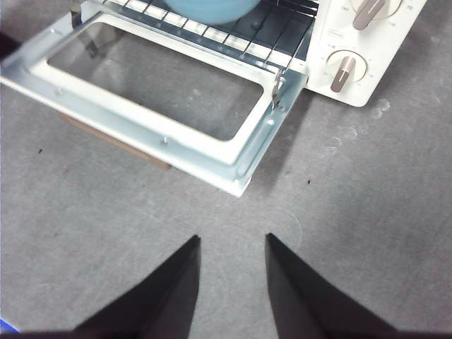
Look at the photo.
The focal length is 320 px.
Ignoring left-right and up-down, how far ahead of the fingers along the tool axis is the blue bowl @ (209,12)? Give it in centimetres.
around 21.3 centimetres
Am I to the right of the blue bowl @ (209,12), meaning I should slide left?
yes
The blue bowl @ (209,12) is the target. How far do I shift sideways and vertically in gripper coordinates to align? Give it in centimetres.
left by 2.0 centimetres, then up by 9.9 centimetres
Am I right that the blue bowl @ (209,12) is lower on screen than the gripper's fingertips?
no
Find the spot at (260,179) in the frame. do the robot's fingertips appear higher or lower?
lower
